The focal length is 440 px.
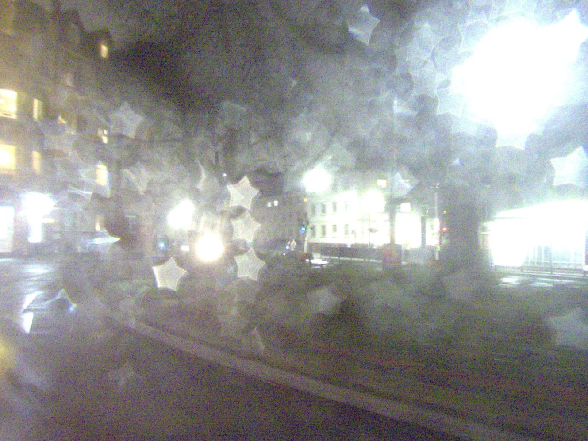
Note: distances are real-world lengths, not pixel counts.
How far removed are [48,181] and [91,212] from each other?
485 centimetres

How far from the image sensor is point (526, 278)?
894 cm

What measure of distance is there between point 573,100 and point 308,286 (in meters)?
6.44

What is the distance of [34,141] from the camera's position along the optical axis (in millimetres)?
29614

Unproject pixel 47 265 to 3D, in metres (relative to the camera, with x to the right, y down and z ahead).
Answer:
(-13.05, 2.33, 22.63)

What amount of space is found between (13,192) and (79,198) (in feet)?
20.1

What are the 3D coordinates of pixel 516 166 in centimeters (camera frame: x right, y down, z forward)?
(2717, -641, 5572)

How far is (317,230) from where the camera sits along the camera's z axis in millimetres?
63858

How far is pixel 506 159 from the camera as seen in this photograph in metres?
56.1

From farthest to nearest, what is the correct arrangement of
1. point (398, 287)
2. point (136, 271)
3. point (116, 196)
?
point (116, 196)
point (136, 271)
point (398, 287)

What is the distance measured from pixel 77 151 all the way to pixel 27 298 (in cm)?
2067

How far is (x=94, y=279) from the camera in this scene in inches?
609

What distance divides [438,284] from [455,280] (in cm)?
36

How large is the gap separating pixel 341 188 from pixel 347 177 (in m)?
1.74

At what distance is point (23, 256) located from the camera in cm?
2827

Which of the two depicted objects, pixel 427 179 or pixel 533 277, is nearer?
pixel 533 277

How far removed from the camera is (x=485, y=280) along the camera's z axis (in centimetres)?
638

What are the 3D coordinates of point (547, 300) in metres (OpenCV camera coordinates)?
(3.32, 1.02, 6.02)

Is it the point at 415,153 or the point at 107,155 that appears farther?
the point at 415,153

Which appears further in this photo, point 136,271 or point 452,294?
point 136,271

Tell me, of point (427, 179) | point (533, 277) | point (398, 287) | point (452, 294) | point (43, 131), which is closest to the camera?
point (452, 294)

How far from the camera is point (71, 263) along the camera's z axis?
25002mm

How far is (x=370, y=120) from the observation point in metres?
11.5
